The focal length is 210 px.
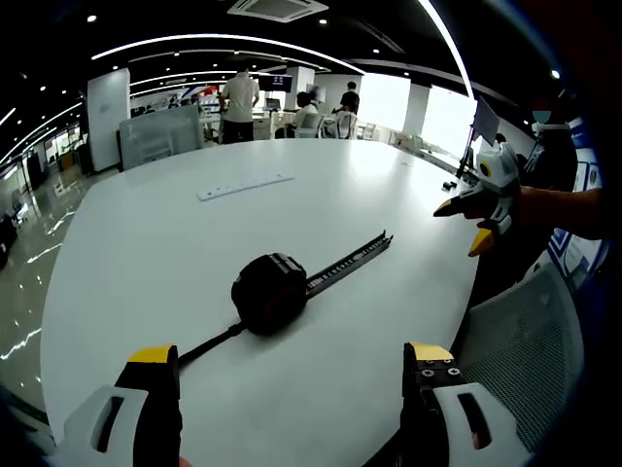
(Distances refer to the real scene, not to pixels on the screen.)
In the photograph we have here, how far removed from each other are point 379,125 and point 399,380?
570.1cm

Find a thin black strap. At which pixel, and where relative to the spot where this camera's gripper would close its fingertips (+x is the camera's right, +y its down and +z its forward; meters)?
(206,342), offset (-0.112, 0.054, 0.089)

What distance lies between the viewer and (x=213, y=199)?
45.7cm

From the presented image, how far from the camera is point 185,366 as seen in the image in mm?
177

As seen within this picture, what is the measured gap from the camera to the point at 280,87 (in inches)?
130.41

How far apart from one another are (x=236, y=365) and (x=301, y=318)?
99 mm

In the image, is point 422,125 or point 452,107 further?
point 422,125

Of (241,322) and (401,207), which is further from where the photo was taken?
(401,207)

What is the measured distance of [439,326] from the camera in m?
0.242

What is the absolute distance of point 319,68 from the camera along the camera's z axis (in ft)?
15.387

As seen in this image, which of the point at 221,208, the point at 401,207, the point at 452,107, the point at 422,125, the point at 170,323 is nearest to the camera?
the point at 170,323

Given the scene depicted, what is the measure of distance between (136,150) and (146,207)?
658mm

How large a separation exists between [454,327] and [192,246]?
45.4cm

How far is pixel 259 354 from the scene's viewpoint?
0.205 metres

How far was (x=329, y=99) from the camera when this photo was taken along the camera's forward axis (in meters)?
5.120

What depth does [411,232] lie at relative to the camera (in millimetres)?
436

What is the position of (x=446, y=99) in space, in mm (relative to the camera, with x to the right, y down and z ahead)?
(3484, -3467, 3030)

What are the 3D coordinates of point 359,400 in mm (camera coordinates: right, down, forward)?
(63, 164, 169)
